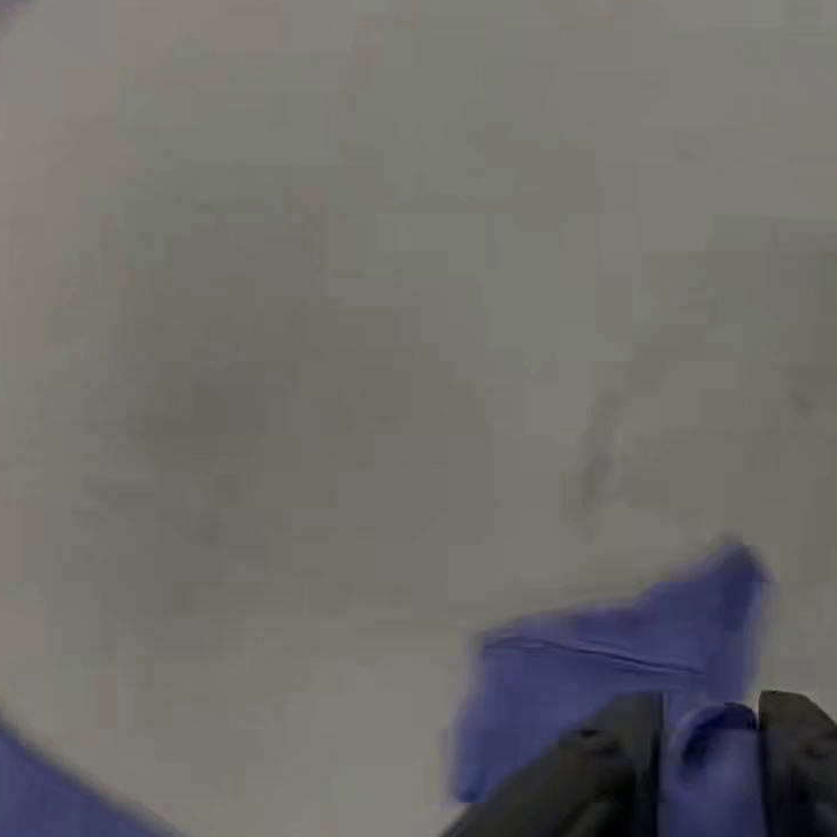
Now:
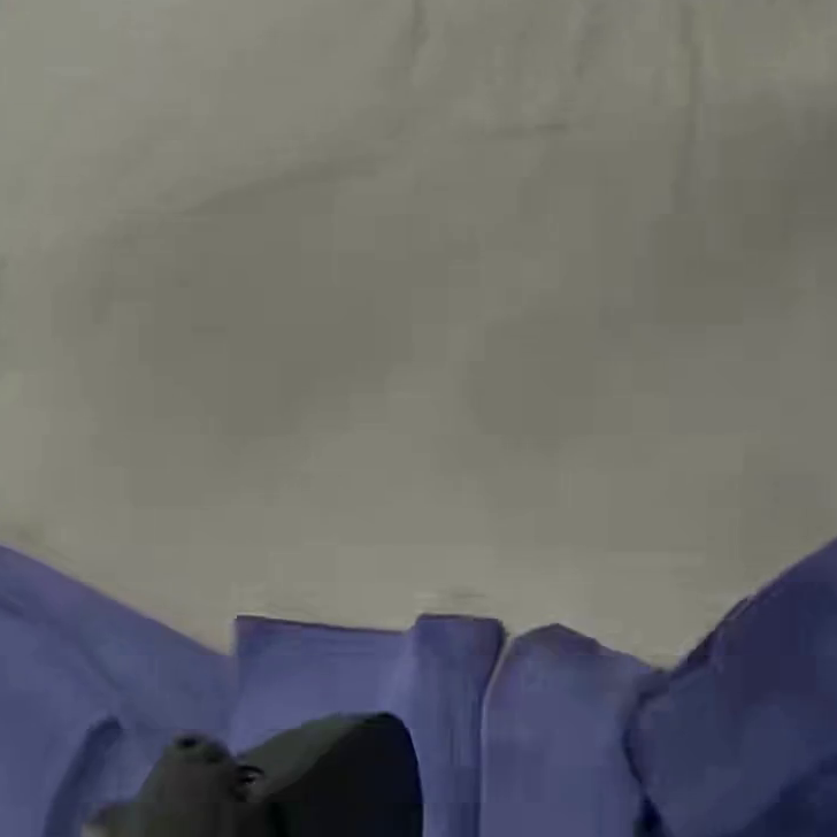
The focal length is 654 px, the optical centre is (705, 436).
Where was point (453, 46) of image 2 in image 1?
[653, 495]
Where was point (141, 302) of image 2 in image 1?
[250, 659]
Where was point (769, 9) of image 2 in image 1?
out of view
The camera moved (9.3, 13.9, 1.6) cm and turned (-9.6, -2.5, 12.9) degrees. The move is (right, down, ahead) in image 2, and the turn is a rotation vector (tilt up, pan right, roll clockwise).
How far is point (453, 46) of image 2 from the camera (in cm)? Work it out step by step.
In image 1: (653, 495)
Lens distortion: too large to triangulate
Depth by eye ≈ 21.8 cm
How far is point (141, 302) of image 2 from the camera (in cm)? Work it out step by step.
In image 1: (250, 659)
Lens distortion: too large to triangulate
Depth by eye ≈ 20.2 cm
